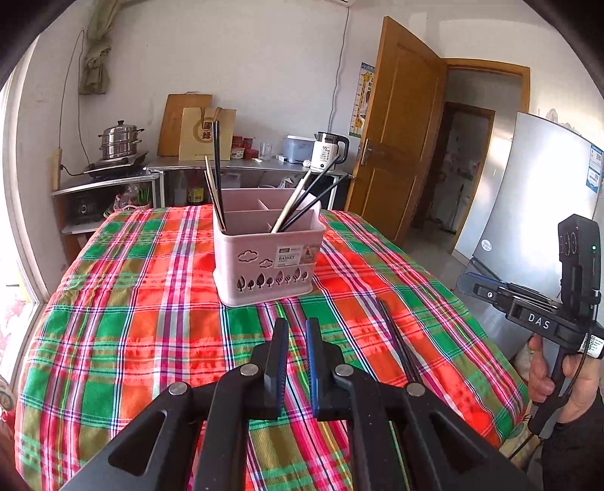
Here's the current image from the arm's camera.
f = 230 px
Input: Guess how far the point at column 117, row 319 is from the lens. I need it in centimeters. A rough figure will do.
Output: Somewhere near 24 cm.
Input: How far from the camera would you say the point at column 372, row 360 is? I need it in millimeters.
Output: Roughly 272 mm from the viewpoint.
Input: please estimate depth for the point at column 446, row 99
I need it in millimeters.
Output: Its depth is about 2148 mm.
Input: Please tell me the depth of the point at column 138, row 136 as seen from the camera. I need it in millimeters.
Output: About 1101 mm from the camera.
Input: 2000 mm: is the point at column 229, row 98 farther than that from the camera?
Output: No
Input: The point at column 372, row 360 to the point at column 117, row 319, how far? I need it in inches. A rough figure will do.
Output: Around 14 in, point to point.
